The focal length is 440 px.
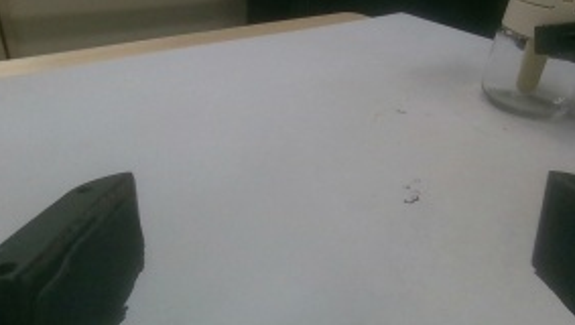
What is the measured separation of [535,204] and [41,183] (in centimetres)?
29.8

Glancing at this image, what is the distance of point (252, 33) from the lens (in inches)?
23.79

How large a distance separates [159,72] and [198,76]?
3.5 cm

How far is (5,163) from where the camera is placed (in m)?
0.265

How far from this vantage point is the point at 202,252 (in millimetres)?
215

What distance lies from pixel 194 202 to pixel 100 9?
1.489 m

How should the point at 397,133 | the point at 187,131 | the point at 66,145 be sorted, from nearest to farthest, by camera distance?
the point at 66,145, the point at 187,131, the point at 397,133

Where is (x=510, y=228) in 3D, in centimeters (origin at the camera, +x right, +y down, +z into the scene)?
(12.9, 3.8, 25.2)

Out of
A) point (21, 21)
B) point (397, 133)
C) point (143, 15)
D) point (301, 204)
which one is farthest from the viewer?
point (143, 15)

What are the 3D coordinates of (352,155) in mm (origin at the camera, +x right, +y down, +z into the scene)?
(45, -5, 308)

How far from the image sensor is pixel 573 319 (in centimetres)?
19.7

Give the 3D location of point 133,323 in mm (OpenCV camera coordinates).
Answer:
(-62, 65, 177)

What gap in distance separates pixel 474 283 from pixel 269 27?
0.507 meters

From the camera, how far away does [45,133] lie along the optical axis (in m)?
0.299

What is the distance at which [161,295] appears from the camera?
0.190 meters

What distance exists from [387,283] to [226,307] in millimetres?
75

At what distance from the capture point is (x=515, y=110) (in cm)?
39.4

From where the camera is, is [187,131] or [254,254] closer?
[254,254]

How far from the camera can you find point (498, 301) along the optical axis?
0.203m

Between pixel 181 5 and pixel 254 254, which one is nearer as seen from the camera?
pixel 254 254

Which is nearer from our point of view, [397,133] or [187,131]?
[187,131]

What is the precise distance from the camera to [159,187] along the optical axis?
25.7 centimetres

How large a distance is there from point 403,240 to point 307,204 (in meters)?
0.057
